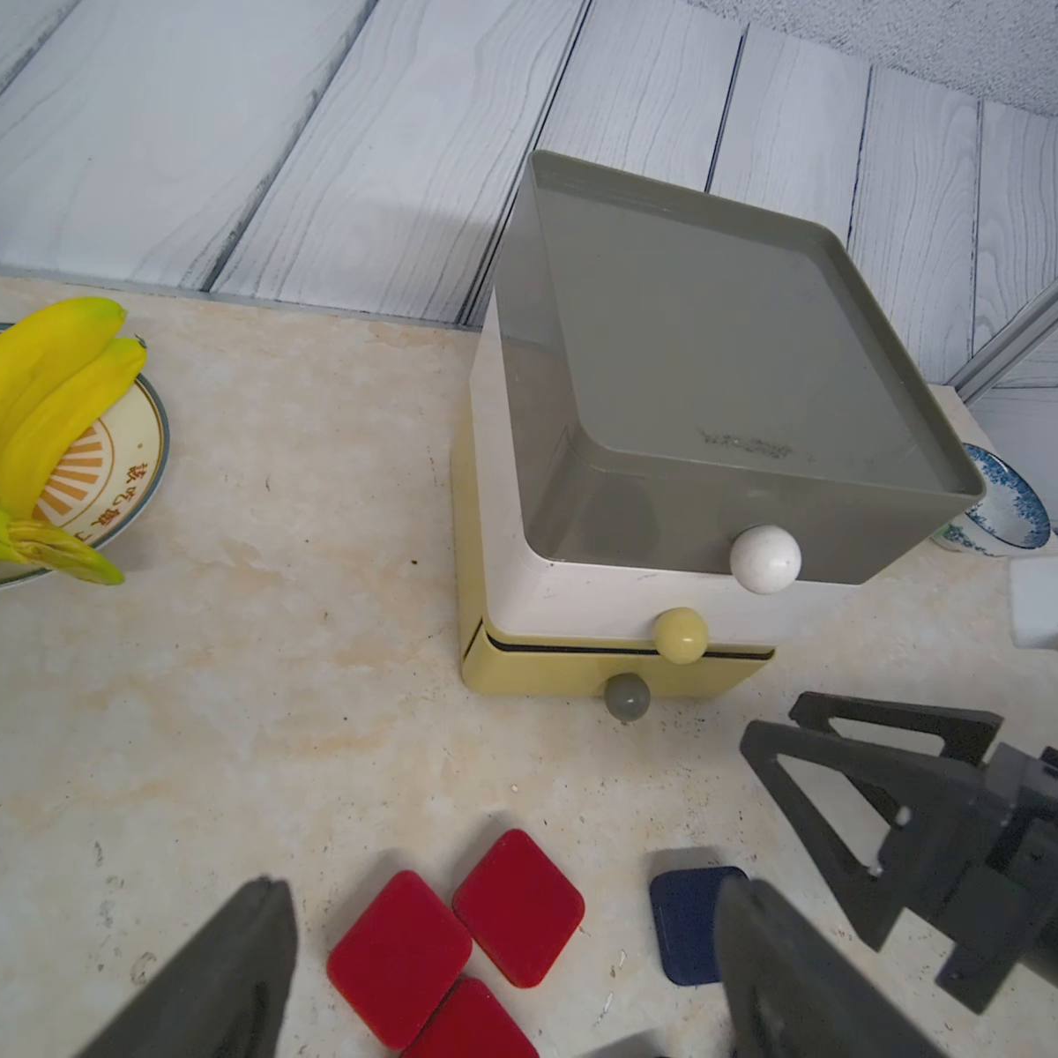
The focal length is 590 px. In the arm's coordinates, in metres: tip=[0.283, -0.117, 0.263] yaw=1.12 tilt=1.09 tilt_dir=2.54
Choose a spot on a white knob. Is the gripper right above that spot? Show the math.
White knob: at (764, 560)
Spot straight below the gripper: (355, 960)
Gap right in the image ≈ 0.140 m
Gap up in the image ≈ 0.129 m
Image right, in the arm's axes = (cos(yaw), sin(yaw)) = (cos(1.12), sin(1.12)) = (0.436, 0.900)
Image up, in the arm's axes = (-sin(yaw), cos(yaw)) = (-0.900, 0.436)
Move = gap right × image right + gap up × image up = 0.140 × (0.436, 0.900) + 0.129 × (-0.900, 0.436) = (-0.055, 0.182) m
Target = tip + move = (0.283, -0.117) + (-0.055, 0.182) = (0.228, 0.065) m
Length of the move = √((-0.055)² + 0.182²) = 0.190 m
Lined up (within 0.02 m)? 0.190 ≥ 0.02, so no
